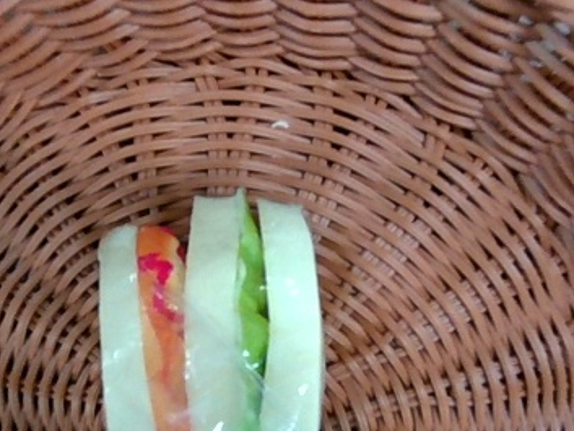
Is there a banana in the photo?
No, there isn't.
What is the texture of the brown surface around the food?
It has a woven texture made of thin, overlapping brown strands.
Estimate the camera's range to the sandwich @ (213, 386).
About 13.2 centimetres
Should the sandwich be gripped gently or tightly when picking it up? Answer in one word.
Gently
